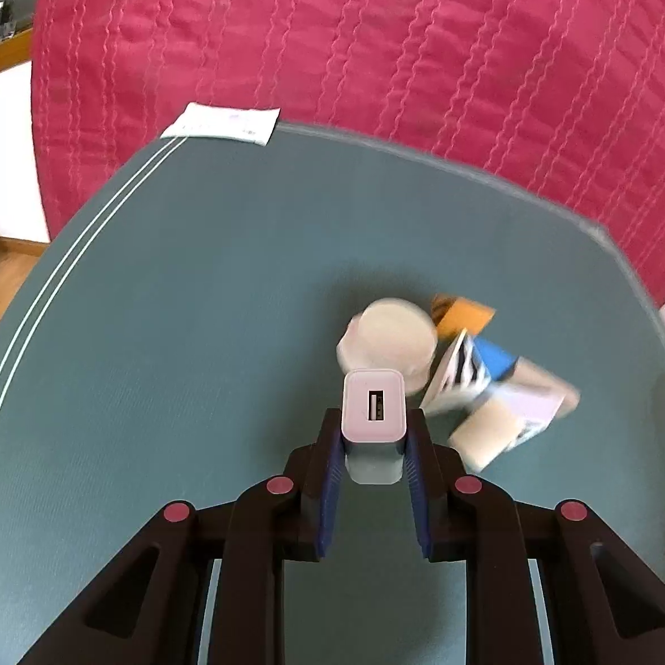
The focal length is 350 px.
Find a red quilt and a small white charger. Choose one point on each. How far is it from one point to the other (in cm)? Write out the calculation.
Red quilt: at (537, 87), depth ≈ 42.5 cm
Small white charger: at (374, 413), depth ≈ 10.4 cm
Gap in the image plane ≈ 49.6 cm
Depth gap = 42.5 - 10.4 = 32.1 cm
Straight-line distance = √(gap in the image plane² + depth gap²) = √(49.6² + 32.1²) = 59.1 cm
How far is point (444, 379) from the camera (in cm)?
19.5
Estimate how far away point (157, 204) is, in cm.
25.8
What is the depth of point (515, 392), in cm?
20.2
